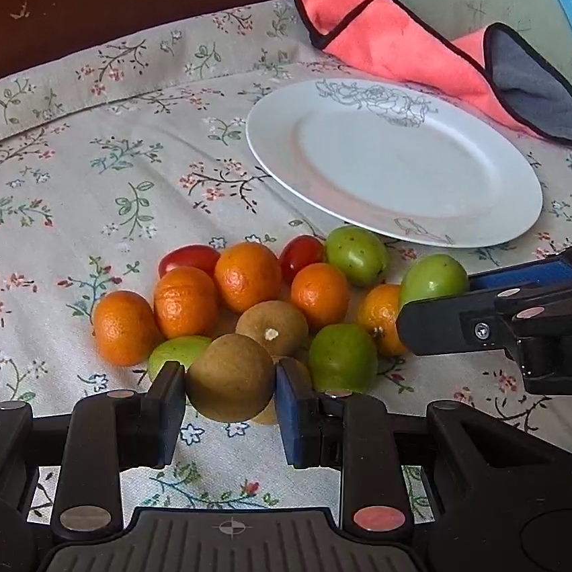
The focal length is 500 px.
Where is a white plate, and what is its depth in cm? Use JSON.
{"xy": [395, 161], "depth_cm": 32.2}
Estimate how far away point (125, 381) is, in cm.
20.9
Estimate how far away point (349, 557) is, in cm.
5.3
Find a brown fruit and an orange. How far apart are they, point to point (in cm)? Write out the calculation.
Brown fruit: pixel (275, 325), depth: about 20.3 cm
Orange: pixel (320, 289), depth: about 21.5 cm
Offset in the image plane: about 2.5 cm
Depth offset = 21.5 - 20.3 = 1.2 cm
Total distance = sqrt(offset in the image plane^2 + depth offset^2) = sqrt(2.5^2 + 1.2^2) = 2.8 cm
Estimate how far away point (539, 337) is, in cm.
9.6
